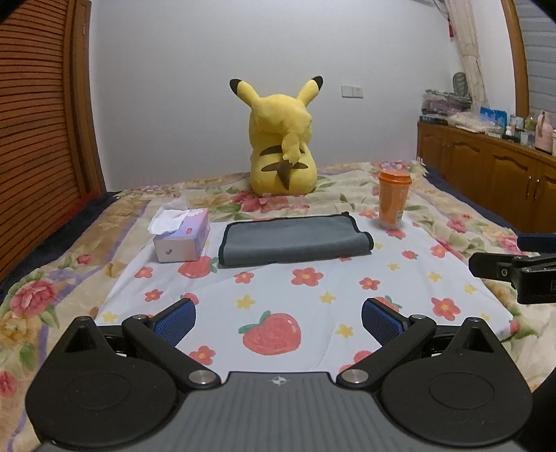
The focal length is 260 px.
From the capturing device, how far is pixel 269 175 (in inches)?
32.82

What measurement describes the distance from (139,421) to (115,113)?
214.1cm

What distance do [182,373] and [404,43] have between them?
235.4 cm

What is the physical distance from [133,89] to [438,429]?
2121 millimetres

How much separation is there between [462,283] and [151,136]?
6.493 ft

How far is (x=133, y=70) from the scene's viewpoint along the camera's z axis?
4.444 ft

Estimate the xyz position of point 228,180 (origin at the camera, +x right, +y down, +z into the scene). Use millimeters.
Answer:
(-224, -259, 1075)

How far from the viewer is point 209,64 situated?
1.444m

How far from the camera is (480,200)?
125.7 centimetres

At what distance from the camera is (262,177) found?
0.846 m

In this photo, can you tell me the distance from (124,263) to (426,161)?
210.9cm

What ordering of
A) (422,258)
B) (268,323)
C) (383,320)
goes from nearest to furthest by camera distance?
1. (383,320)
2. (268,323)
3. (422,258)

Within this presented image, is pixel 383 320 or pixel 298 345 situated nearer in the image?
pixel 383 320

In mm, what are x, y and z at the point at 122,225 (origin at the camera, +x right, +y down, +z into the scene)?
(-484, -45, 683)

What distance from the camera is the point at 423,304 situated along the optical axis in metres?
0.356

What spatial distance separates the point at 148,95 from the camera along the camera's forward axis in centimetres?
147.6

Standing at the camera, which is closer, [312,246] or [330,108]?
[312,246]

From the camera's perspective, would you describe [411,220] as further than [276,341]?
Yes

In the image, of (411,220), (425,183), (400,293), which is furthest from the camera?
(425,183)

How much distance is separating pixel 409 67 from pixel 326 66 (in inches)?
28.35

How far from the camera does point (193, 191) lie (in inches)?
39.61

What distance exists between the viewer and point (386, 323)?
0.356ft

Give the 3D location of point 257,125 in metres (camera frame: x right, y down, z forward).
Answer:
(-0.076, -0.377, 0.785)
